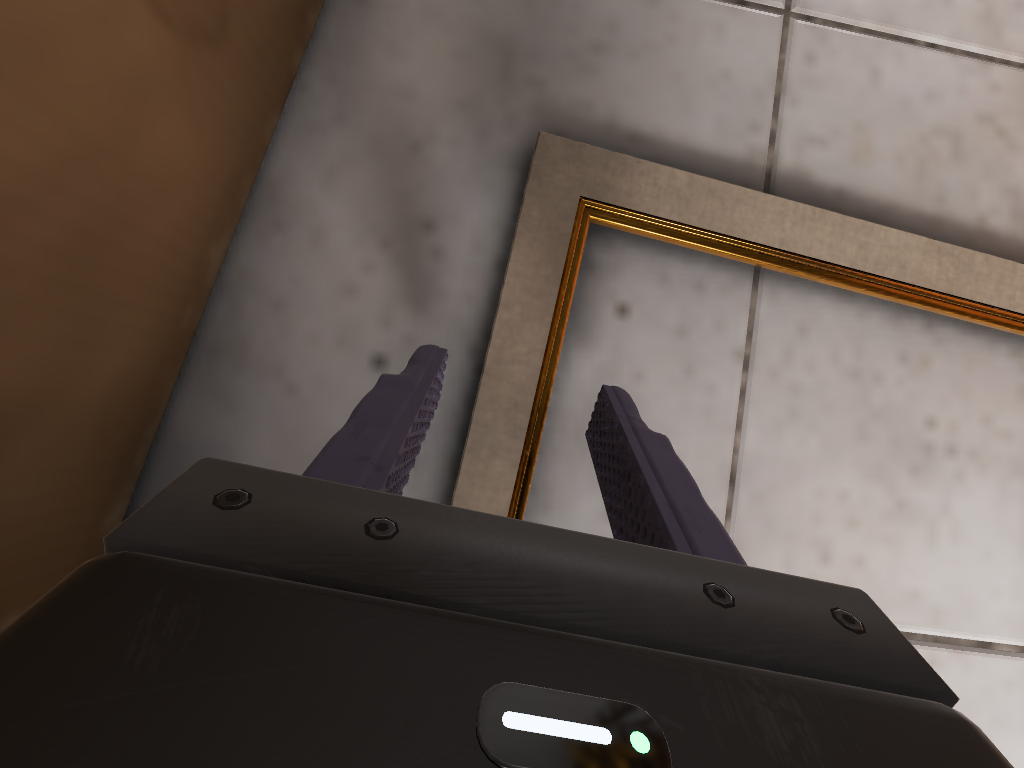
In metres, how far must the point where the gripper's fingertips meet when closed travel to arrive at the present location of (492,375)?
0.021

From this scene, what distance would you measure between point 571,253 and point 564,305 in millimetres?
23

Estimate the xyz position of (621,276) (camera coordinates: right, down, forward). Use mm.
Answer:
(52, -51, 224)

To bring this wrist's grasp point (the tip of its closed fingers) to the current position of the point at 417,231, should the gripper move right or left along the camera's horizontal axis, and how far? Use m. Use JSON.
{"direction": "left", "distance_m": 0.046}

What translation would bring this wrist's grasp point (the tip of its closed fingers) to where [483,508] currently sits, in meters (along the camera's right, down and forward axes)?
(-0.015, 0.049, 0.013)

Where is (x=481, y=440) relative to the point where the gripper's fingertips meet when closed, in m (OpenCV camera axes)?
(-0.016, 0.020, 0.015)

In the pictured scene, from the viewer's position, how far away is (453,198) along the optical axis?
219 millimetres

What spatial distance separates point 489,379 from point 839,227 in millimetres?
178

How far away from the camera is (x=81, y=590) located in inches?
1.86

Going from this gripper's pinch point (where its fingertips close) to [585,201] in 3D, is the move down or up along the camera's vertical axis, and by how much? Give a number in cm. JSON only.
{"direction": "up", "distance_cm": 8.5}

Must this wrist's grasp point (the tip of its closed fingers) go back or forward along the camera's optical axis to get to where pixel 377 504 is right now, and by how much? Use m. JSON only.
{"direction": "back", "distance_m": 0.115}

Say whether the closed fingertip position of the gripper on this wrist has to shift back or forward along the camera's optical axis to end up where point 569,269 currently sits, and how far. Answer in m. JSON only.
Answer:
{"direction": "forward", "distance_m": 0.022}

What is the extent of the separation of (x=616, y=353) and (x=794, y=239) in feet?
0.317

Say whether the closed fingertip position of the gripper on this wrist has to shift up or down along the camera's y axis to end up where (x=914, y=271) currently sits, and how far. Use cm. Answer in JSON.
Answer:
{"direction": "up", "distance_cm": 5.7}

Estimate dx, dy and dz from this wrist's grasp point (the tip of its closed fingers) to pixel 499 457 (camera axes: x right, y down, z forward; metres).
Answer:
(-0.008, 0.028, 0.015)

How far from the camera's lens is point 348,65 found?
0.716ft

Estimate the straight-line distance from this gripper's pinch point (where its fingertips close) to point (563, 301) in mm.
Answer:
50

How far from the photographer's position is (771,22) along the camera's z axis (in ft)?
0.777

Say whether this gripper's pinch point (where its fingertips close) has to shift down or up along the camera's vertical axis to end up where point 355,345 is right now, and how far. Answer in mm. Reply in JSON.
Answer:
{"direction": "up", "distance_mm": 21}

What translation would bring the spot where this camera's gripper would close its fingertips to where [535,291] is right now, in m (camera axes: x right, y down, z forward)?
(0.008, -0.044, 0.020)
